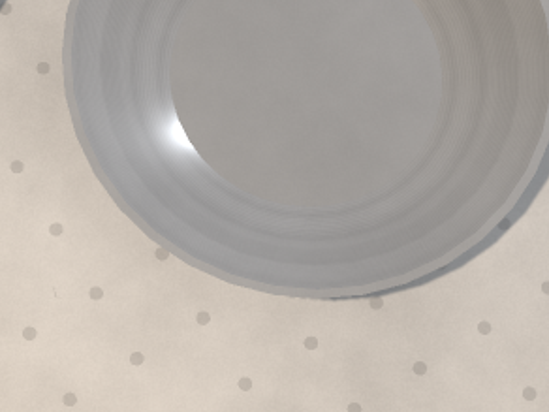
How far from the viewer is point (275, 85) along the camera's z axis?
2.101 feet

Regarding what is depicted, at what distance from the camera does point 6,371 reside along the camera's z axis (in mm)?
612

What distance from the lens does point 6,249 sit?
2.044 feet

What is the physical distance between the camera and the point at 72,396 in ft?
2.007

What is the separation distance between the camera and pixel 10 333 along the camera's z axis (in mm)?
616

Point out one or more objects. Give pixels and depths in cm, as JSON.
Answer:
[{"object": "plate", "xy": [311, 63], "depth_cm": 64.4}]
